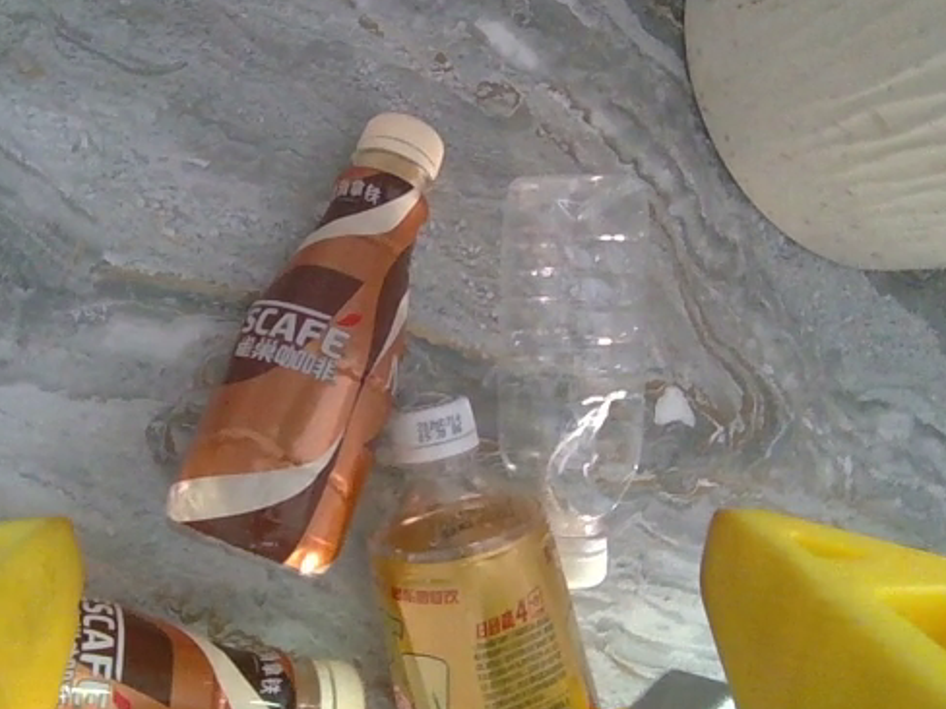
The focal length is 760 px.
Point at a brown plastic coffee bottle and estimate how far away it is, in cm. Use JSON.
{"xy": [280, 458], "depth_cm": 22.9}
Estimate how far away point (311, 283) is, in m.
0.254
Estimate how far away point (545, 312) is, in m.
0.317
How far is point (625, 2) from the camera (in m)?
0.358
